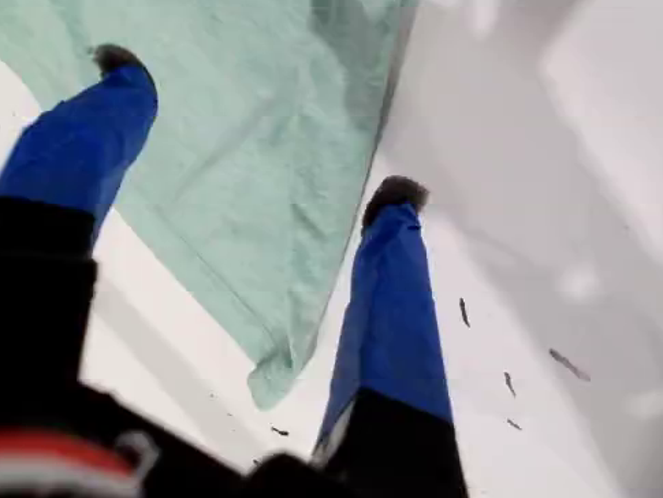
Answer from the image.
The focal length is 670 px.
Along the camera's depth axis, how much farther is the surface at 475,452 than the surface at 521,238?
0.049 meters
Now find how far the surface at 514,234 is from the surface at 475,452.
0.097 meters
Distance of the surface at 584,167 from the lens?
0.194 meters
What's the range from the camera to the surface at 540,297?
0.217 meters
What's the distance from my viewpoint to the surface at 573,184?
0.198 meters
